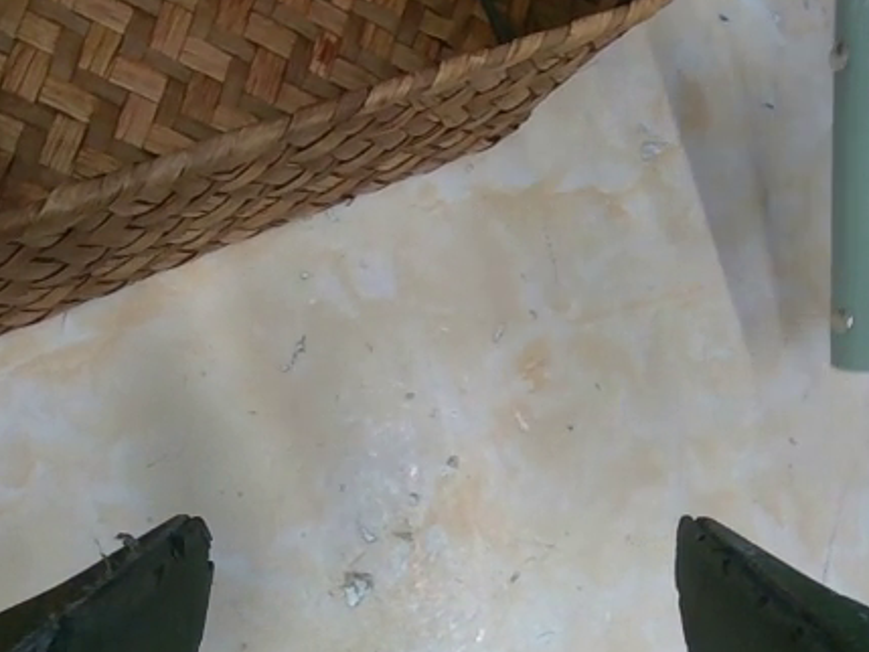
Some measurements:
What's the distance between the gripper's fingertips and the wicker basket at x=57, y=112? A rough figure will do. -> I estimate 0.15 metres.
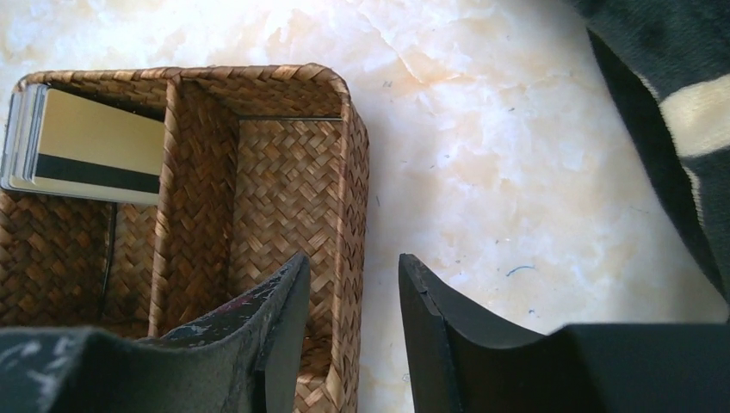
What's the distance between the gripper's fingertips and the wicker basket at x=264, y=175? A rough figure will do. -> I estimate 0.14 metres.
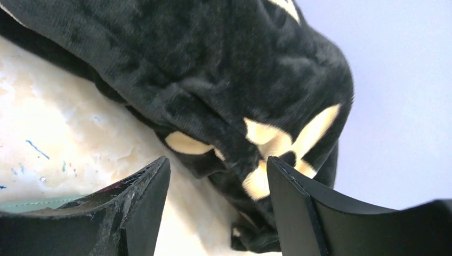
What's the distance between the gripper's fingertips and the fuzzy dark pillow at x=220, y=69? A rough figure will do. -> I estimate 0.09 metres.
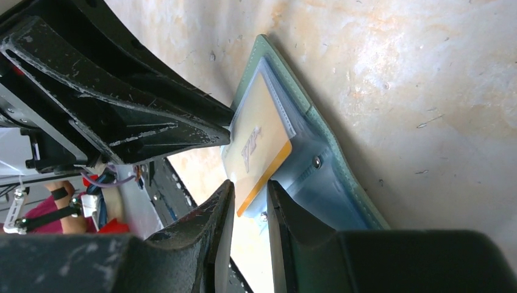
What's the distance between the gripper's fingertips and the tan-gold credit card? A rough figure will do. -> I estimate 0.02 metres.
